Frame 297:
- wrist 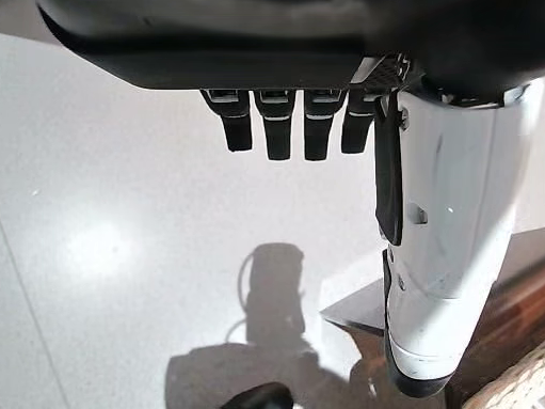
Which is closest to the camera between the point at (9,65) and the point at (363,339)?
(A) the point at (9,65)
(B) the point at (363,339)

B

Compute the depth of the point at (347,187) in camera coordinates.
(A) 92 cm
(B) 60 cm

B

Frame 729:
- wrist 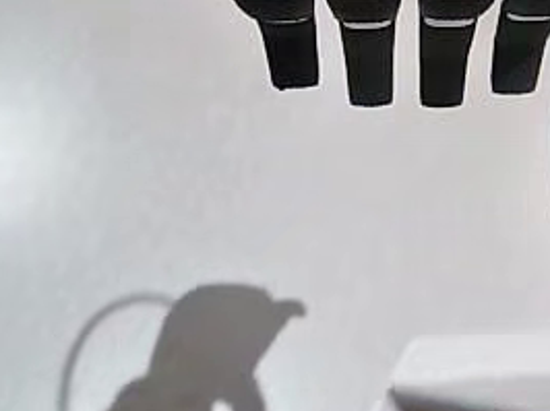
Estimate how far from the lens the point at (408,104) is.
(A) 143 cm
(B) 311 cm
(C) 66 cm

C

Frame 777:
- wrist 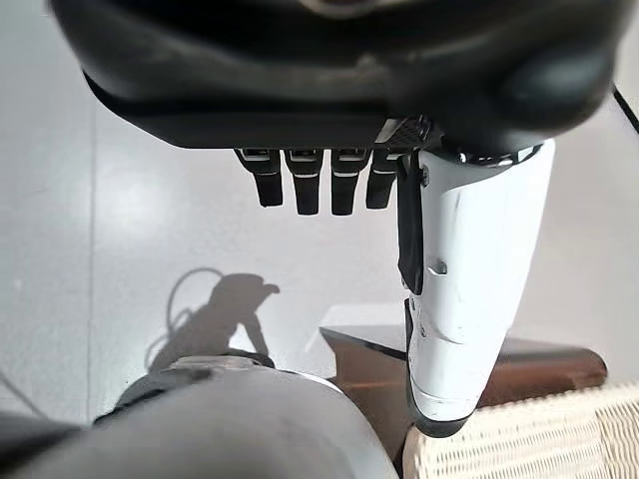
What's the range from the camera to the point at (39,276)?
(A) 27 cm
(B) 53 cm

B

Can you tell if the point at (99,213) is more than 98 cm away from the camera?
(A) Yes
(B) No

B

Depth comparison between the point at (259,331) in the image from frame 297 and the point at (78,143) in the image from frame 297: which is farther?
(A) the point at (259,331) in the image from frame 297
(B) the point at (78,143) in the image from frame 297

B

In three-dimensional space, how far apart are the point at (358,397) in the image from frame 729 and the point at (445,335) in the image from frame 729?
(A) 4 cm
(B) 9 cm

B

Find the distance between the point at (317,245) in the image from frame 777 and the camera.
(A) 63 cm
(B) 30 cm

A

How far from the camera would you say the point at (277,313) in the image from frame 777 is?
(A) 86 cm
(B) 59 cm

B

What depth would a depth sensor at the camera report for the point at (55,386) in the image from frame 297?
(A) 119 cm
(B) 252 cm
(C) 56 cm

C

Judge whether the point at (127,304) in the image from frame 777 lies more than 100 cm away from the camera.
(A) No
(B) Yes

A

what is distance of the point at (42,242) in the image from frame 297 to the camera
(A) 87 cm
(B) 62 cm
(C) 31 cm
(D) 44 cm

B

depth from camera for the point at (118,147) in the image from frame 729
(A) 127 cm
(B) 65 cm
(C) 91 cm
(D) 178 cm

B

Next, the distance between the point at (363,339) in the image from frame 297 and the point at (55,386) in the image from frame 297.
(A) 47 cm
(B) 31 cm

A

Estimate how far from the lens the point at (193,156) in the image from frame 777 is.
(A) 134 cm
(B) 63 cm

B

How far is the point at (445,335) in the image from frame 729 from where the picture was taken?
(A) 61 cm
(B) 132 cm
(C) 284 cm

A

